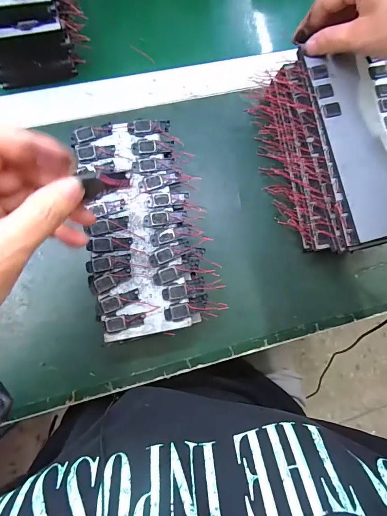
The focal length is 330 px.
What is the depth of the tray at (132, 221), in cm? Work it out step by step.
Edges: (129, 122), (153, 334)
True size ≈ 20.1 cm
Size in pixels = √((153 − 129)² + (334 − 122)²) = 213 px
Distance = focal length × true size ÷ size in pixels = 330 × 20.1 ÷ 213 = 31.1 cm
